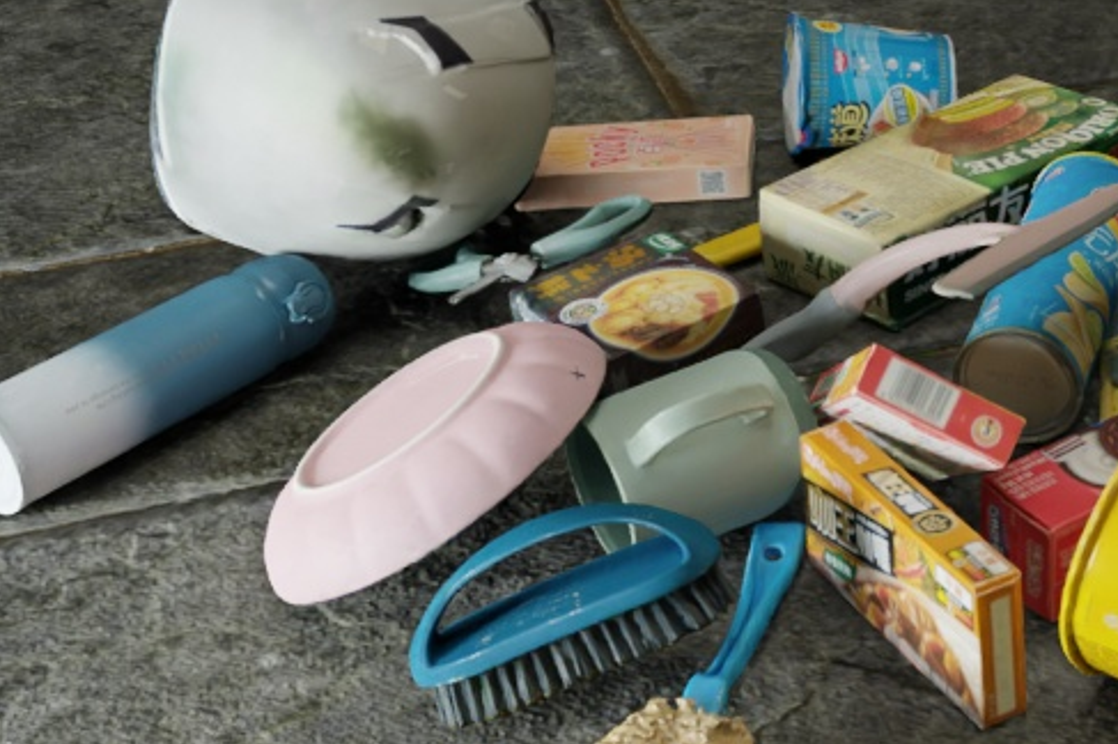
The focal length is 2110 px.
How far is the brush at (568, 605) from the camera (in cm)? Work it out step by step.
Edges: (410, 670), (713, 535)
True span across the view: about 14.4 cm
Apparent span = sqrt((713 - 410)^2 + (670 - 535)^2) = 332 px
Depth = focal length * true span / apparent span = 2110 * 14.4 / 332 = 91.5 cm
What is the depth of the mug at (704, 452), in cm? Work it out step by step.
Edges: (566, 441), (800, 441)
True span across the view: about 11.2 cm
Apparent span = 800 - 566 = 234 px
Depth = focal length * true span / apparent span = 2110 * 11.2 / 234 = 101.0 cm
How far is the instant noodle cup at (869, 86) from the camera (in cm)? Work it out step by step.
Edges: (781, 86), (957, 86)
True span across the view: about 12.0 cm
Apparent span = 957 - 781 = 176 px
Depth = focal length * true span / apparent span = 2110 * 12.0 / 176 = 143.9 cm
